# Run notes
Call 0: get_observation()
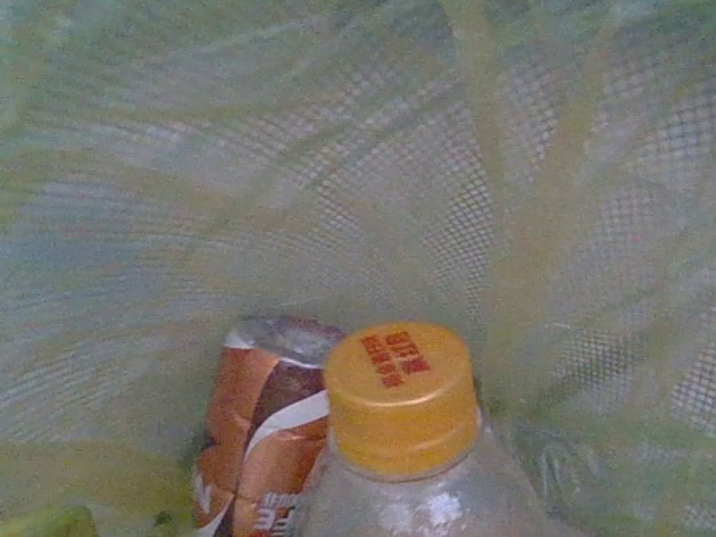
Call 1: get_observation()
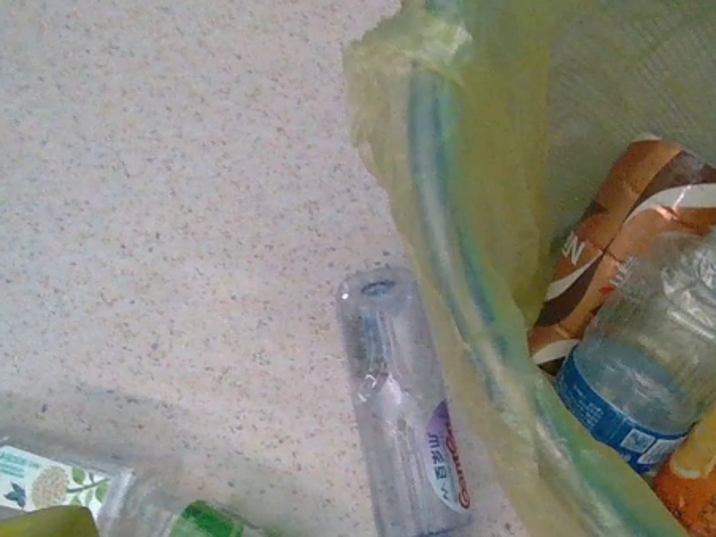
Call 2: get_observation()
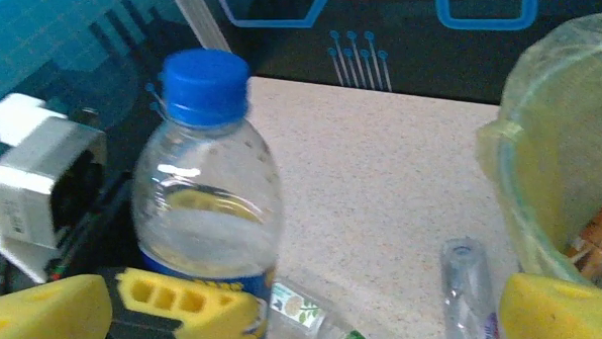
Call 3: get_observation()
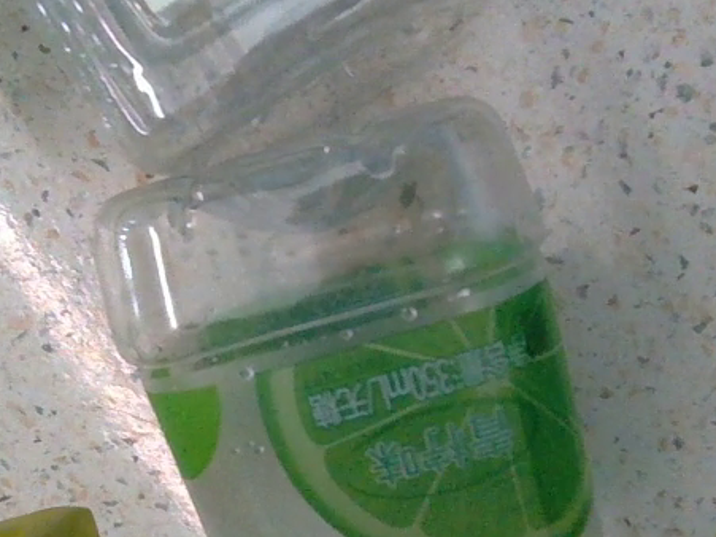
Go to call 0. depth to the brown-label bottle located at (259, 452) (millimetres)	235
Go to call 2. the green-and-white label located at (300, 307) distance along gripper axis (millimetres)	272
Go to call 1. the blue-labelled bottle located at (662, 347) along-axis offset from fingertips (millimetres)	194
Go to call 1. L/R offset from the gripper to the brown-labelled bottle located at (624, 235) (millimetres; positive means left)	-111
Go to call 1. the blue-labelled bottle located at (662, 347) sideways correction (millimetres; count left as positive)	-127
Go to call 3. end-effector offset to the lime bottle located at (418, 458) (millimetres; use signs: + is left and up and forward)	[-1, +22, -8]
